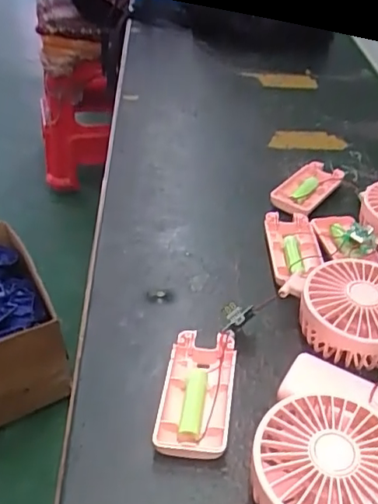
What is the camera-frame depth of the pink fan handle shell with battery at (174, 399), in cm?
37.0
